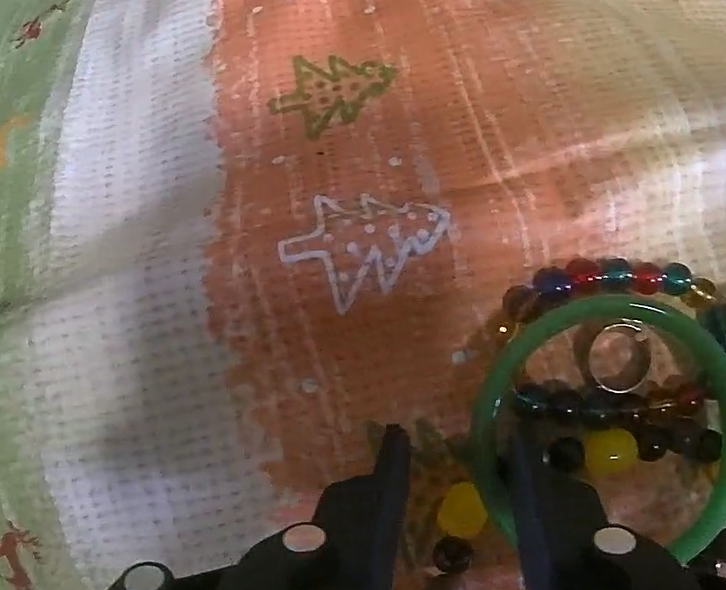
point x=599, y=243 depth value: 132 millimeters
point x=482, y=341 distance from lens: 133 millimeters
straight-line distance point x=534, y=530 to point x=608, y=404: 57 millimeters
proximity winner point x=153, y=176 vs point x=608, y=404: point x=608, y=404
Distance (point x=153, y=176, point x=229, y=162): 27 millimeters
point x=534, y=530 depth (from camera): 79 millimeters
